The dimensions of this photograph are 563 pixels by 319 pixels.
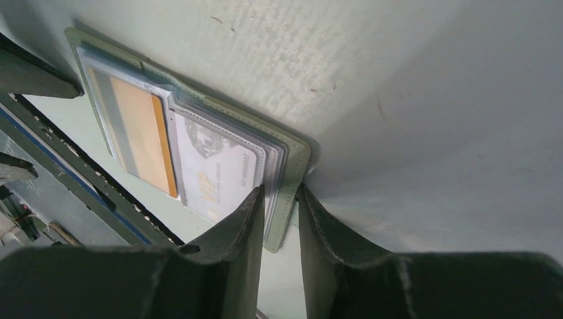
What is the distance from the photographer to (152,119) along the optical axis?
160 mm

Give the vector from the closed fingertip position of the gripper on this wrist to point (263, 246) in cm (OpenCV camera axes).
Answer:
(-1.2, 4.3, 4.7)

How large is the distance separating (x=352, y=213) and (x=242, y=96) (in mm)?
78

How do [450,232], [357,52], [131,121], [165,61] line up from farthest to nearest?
[131,121] → [165,61] → [450,232] → [357,52]

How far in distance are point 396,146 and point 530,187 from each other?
0.144ft

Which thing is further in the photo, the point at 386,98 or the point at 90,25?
the point at 90,25

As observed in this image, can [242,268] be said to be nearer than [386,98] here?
Yes

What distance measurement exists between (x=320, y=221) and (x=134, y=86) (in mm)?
122

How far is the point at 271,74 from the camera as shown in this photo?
4.61 inches

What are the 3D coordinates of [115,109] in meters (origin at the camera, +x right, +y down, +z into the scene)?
(-0.102, -0.030, 0.172)

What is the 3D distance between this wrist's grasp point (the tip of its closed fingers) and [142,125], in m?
0.092

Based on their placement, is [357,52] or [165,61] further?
[165,61]

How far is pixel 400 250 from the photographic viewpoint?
0.462 feet

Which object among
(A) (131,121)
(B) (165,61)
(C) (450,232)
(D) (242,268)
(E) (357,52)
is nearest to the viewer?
(D) (242,268)

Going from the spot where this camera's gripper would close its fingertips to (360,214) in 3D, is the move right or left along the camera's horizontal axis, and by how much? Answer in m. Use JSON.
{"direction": "right", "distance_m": 0.039}

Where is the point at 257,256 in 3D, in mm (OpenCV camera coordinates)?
(-10, 38, 113)

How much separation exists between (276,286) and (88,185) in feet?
0.821

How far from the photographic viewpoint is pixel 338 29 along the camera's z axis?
0.094 meters

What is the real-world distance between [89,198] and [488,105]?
1.319 feet

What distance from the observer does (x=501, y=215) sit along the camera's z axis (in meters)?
0.104

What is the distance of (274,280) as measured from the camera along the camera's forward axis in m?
0.233

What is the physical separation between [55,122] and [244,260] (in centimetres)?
29.5

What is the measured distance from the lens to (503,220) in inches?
4.11

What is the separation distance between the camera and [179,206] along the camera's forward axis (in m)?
0.240

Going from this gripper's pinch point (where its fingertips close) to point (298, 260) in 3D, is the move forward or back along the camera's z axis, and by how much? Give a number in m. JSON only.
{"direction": "forward", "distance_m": 0.046}

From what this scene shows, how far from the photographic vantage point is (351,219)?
0.474 feet

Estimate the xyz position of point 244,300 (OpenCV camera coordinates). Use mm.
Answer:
(-10, 37, 76)
